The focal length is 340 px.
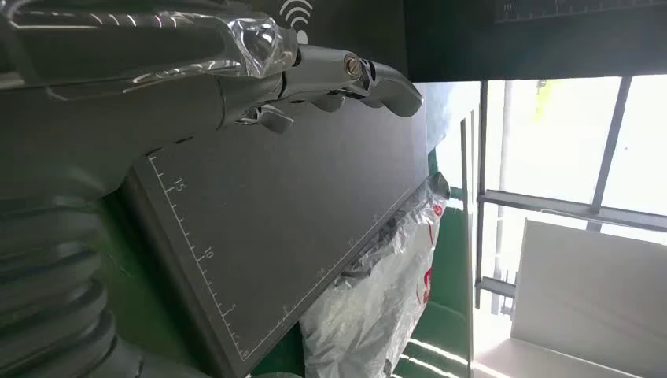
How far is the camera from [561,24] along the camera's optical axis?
25.3 centimetres

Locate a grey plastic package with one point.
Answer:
[378,299]

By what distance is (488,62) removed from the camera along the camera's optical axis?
0.29m

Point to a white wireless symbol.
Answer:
(296, 12)

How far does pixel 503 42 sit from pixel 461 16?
42 mm

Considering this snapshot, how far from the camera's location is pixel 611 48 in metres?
0.24

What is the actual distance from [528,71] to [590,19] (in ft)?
0.16

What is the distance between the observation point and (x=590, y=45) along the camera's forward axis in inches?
9.74

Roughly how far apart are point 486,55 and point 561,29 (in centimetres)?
5.5

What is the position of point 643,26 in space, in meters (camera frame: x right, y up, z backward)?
(0.211, 0.113, -0.229)

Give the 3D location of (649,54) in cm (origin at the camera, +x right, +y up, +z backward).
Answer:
(21.7, 9.5, -23.2)

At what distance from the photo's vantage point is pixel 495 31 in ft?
0.91

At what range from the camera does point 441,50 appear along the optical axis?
304 millimetres

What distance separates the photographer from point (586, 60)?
251 mm

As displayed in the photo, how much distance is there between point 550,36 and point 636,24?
50 mm

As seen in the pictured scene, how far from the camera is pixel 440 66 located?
309mm
